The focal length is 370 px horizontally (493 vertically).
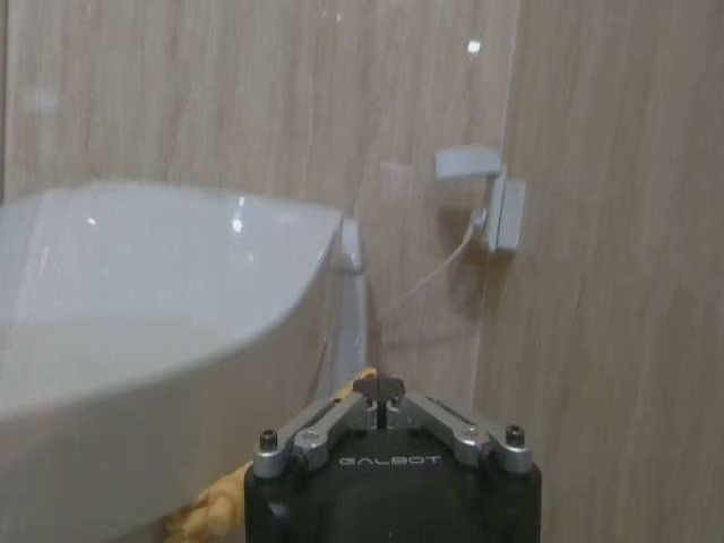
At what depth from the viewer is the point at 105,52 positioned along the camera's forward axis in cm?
76.7

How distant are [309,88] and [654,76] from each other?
0.59 meters

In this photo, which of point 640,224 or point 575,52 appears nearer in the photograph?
point 640,224

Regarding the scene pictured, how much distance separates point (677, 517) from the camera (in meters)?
0.29

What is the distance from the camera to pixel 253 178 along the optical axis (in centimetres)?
77.8

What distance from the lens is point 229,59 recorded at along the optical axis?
76.7 centimetres

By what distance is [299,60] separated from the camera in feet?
2.50

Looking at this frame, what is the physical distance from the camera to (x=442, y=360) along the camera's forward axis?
75.7cm

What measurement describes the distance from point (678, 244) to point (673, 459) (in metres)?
0.13

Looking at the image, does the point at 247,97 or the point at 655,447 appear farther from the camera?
the point at 247,97

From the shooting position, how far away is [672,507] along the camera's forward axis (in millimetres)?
296

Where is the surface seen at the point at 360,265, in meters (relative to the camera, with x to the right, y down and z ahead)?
(-0.010, -0.014, 0.598)

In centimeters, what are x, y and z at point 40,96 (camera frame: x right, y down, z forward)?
(-68.5, -28.3, 76.5)

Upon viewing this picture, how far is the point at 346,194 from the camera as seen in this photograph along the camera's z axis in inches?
30.34

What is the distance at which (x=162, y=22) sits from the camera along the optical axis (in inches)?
30.13

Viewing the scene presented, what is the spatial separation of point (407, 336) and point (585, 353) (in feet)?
1.24

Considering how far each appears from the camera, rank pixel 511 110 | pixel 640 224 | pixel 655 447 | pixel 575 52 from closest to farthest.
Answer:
pixel 655 447 → pixel 640 224 → pixel 575 52 → pixel 511 110

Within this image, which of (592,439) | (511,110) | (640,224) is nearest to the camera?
(640,224)

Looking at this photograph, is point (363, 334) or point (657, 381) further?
point (363, 334)

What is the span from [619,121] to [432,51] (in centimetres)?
42.4

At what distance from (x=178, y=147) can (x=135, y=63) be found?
157 mm

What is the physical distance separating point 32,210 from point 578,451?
716 millimetres

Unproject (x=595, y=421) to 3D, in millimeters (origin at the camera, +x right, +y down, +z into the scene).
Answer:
(255, 121, 407)
